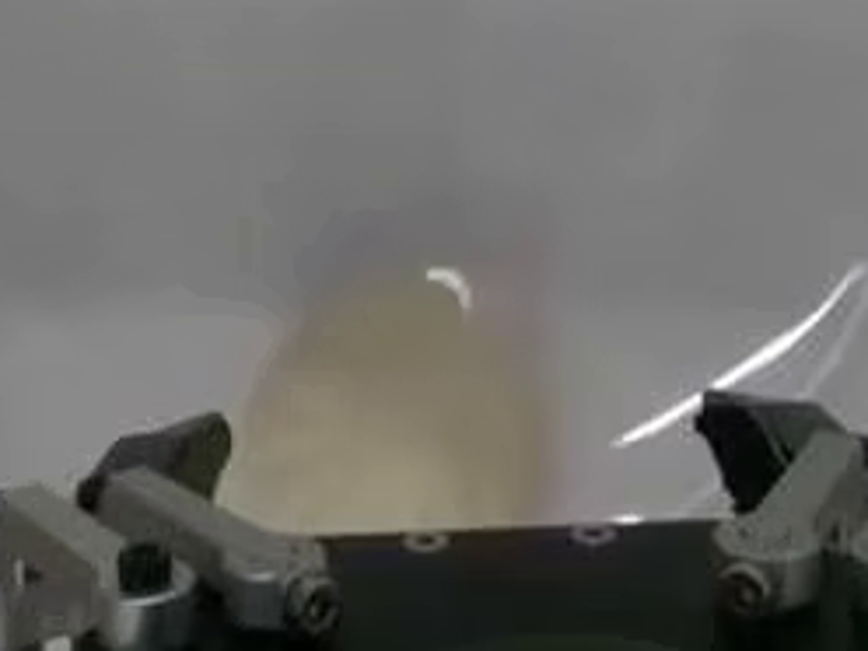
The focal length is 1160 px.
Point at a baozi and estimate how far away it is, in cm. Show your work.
Pixel: (397, 414)
Endpoints: (240, 406), (544, 396)
Size in the image = √((544 − 240)² + (406 − 396)²) = 304 px
Physical size ≈ 8.5 cm
Depth = focal length × physical size ÷ size in the image = 1160 × 8.5 ÷ 304 = 32.4 cm
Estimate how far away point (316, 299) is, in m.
0.314
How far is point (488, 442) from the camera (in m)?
0.324
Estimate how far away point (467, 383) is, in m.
0.322
